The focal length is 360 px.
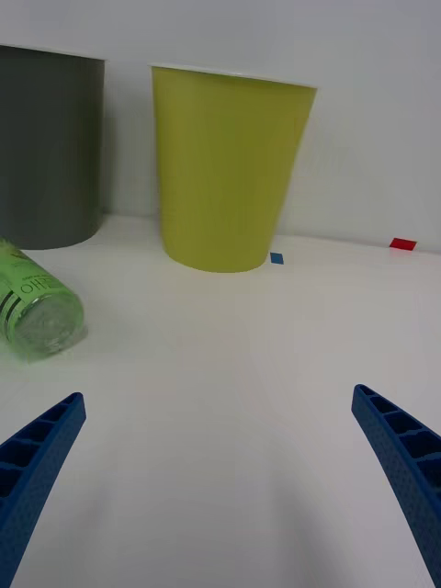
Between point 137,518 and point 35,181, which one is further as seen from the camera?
point 35,181

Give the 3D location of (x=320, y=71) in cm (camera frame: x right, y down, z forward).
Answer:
(14.4, -32.0, 51.1)

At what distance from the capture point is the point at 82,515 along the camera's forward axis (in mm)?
206

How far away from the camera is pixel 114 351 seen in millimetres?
329

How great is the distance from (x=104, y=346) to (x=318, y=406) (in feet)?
0.65

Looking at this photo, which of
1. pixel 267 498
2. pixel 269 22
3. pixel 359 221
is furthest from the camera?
pixel 359 221

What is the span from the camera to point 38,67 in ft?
1.21

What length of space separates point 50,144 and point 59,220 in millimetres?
97

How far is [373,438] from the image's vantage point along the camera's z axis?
12.6cm

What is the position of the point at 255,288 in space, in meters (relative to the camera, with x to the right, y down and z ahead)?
(0.047, -0.009, 0.465)

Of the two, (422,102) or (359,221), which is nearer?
(422,102)

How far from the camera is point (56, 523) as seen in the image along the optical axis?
0.20 metres

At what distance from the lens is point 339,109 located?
53.8 centimetres

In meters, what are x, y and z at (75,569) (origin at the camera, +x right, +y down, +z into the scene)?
(-0.074, 0.142, 0.185)

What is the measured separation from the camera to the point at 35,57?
362mm

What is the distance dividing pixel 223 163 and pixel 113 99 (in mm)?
256

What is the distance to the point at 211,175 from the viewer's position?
0.41 meters

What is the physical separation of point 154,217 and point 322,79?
33.8 cm

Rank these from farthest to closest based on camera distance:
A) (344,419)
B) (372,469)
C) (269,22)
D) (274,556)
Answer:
1. (269,22)
2. (344,419)
3. (372,469)
4. (274,556)

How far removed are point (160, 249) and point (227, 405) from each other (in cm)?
29.8

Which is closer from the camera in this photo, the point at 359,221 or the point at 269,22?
the point at 269,22

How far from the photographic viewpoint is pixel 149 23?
18.98 inches

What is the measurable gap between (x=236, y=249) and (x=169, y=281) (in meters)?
0.10
